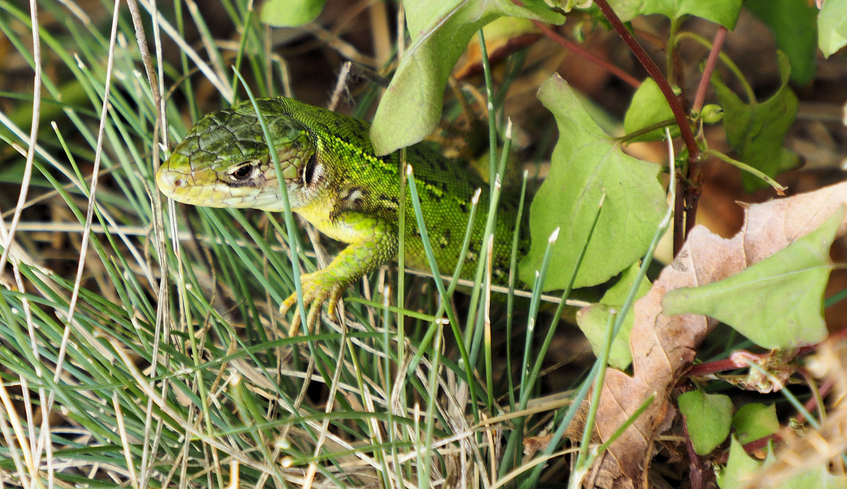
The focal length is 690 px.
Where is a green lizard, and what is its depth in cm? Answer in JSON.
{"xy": [334, 191], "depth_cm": 11.4}
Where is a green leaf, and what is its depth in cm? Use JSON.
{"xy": [583, 194], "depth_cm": 9.4}
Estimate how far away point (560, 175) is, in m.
0.096
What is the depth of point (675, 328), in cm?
8.4
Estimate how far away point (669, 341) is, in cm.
8.4
